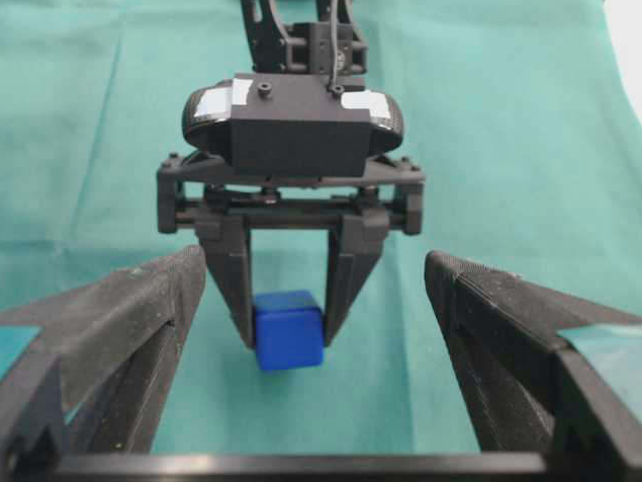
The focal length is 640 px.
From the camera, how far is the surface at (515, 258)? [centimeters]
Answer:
48.4 cm
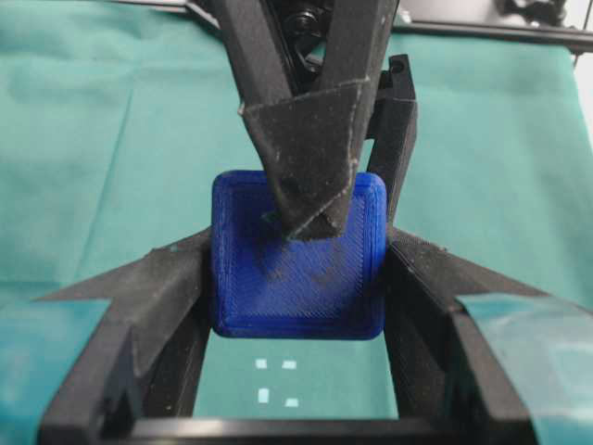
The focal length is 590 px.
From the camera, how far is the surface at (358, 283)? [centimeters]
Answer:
13.6 cm
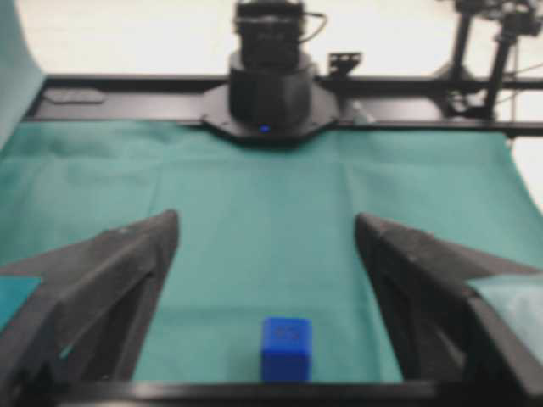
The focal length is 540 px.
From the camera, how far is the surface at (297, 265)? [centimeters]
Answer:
56.0 cm
